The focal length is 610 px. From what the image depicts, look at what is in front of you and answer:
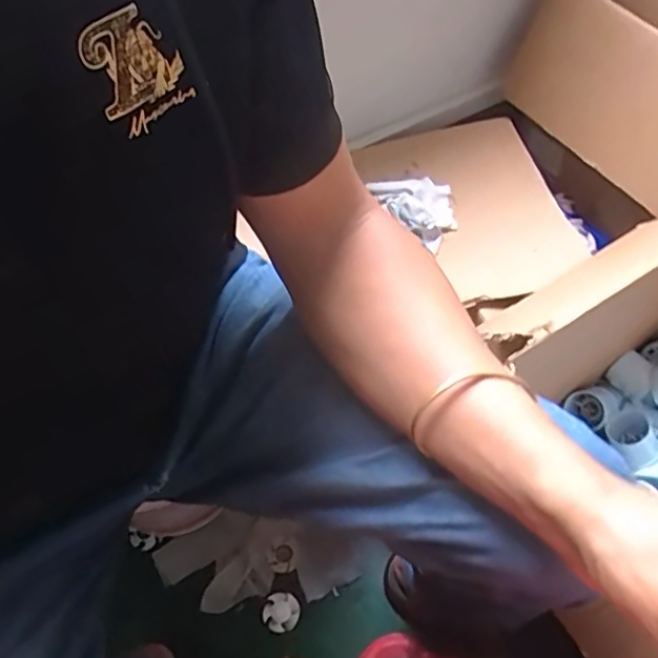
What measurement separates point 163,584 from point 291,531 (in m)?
0.18

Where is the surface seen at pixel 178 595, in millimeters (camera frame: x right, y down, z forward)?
(-196, 346, 789)

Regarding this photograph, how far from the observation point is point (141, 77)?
237 millimetres

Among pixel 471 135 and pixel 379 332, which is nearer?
pixel 379 332

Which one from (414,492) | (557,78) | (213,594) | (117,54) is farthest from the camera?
(557,78)

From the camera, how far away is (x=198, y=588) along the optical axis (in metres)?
0.79

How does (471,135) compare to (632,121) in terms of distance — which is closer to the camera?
(632,121)

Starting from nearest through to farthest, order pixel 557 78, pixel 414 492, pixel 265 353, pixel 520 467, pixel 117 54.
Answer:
pixel 117 54 → pixel 520 467 → pixel 414 492 → pixel 265 353 → pixel 557 78

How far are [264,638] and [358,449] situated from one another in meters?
0.50

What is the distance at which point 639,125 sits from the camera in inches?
30.99

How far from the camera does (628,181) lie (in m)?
0.82

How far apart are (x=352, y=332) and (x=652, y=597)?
0.19 meters

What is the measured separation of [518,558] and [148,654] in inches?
20.58

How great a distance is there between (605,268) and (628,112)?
20.4 centimetres

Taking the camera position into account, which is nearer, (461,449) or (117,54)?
(117,54)

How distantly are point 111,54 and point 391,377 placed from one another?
0.21 meters

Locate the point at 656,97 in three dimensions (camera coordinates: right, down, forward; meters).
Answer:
(0.408, -0.288, 0.757)

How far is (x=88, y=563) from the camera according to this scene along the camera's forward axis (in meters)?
0.40

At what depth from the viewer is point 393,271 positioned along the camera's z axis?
352mm

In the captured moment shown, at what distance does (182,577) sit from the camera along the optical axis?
2.622 feet

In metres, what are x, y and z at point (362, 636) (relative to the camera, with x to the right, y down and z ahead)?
(0.041, 0.380, 0.751)

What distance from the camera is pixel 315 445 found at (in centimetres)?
40.6

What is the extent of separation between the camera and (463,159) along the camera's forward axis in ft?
3.03
